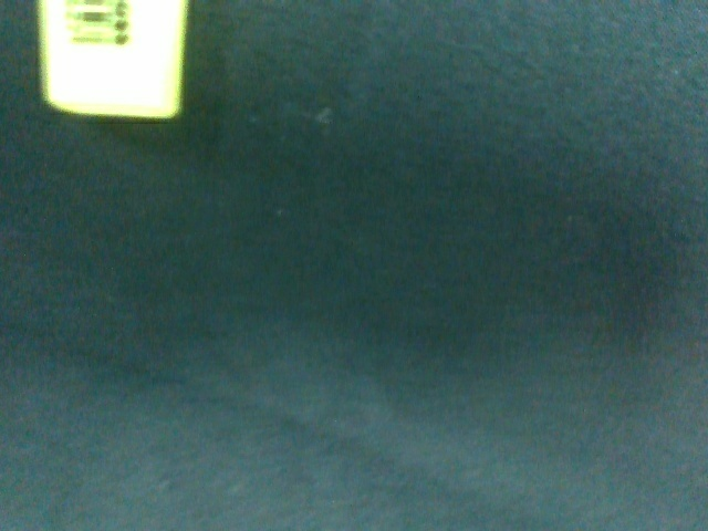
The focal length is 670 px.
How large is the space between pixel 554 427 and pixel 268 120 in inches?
3.11

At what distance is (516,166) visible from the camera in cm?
12.6

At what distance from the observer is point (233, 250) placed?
12.8 centimetres

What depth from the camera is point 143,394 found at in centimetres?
12.9

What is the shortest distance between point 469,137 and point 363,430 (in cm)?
5.9

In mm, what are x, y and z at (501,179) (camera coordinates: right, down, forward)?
(27, -16, 126)

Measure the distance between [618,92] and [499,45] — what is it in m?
0.024

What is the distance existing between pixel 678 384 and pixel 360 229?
66 millimetres

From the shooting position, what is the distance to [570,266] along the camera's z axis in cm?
12.6

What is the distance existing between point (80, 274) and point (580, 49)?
0.336ft

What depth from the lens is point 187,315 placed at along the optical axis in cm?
12.8

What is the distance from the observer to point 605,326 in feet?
0.414

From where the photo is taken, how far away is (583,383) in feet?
0.415

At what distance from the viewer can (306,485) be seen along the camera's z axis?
128 millimetres

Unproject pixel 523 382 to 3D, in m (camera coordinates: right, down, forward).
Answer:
(0.032, 0.022, 0.127)

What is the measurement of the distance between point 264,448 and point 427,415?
32 mm

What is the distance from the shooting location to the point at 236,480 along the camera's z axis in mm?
128

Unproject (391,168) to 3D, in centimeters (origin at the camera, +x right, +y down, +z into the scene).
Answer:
(0.7, -1.8, 12.7)
